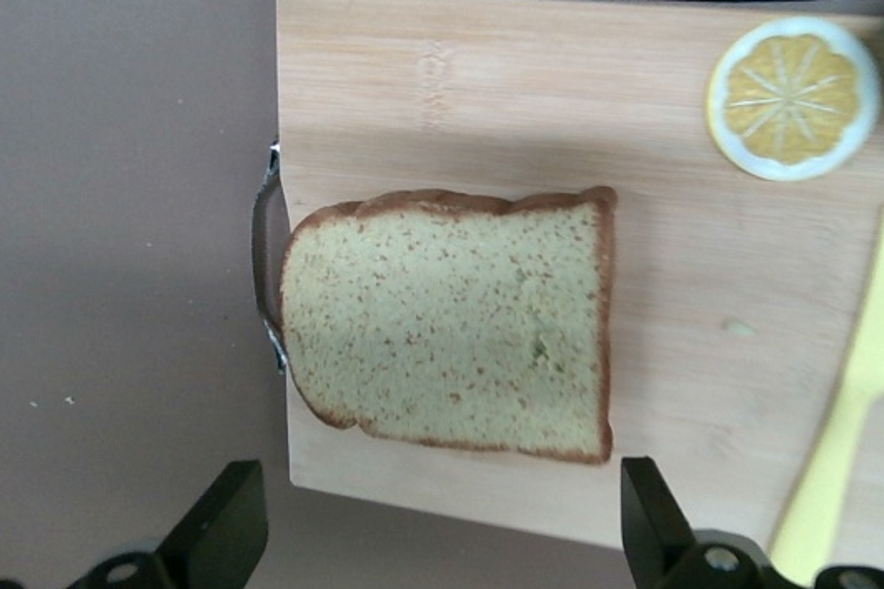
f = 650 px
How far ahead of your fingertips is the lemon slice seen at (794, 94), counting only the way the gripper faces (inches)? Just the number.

3.2

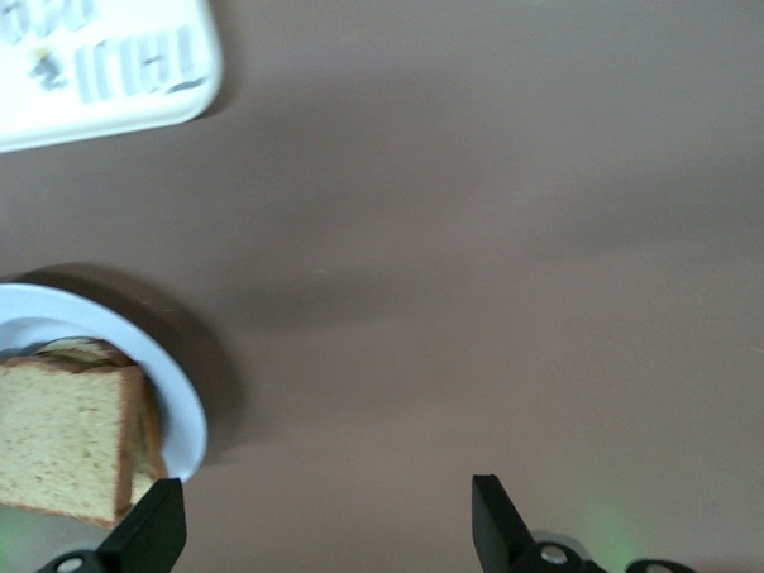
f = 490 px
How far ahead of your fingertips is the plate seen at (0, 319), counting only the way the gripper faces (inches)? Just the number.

7.6

